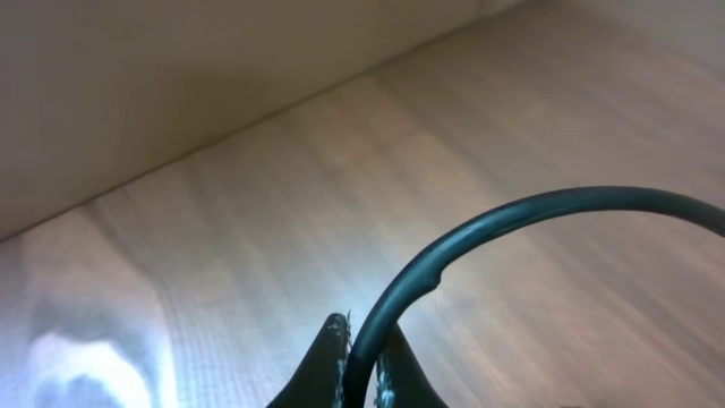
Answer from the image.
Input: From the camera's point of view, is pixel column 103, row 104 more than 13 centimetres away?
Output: yes
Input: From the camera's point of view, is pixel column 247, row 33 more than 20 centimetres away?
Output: yes
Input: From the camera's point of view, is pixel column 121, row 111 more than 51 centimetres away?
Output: no
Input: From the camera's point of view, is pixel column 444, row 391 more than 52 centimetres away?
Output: no
